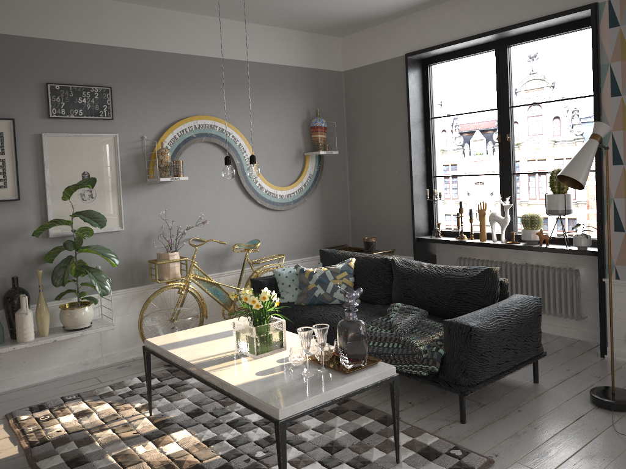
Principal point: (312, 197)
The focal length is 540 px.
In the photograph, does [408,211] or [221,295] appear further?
[408,211]

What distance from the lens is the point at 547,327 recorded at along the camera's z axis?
15.4 ft

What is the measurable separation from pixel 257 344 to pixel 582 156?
2.13m

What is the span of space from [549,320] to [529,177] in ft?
115

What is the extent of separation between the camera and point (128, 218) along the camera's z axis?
180 inches

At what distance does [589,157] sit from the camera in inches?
123

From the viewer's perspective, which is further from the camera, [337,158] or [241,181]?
[337,158]

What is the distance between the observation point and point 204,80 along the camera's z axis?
501 cm

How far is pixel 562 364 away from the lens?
13.0 feet

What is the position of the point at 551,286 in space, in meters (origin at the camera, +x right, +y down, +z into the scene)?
(2.01, 0.75, 4.55)

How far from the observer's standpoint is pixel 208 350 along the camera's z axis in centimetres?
306

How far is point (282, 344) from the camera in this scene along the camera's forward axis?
2972mm

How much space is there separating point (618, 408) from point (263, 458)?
208 cm

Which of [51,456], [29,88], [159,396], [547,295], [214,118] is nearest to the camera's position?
[51,456]

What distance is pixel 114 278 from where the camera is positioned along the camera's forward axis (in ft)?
14.7

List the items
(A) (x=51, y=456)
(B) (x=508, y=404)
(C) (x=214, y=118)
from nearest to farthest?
(A) (x=51, y=456)
(B) (x=508, y=404)
(C) (x=214, y=118)

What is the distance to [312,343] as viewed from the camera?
9.52 ft

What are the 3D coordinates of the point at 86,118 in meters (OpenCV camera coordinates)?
(-1.81, -0.64, 4.32)

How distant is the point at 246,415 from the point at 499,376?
1552 mm

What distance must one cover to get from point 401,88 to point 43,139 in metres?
3.30

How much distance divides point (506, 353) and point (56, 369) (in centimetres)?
332

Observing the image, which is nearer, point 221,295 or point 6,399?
point 6,399

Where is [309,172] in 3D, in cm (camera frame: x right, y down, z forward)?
(-4, -27, 575)
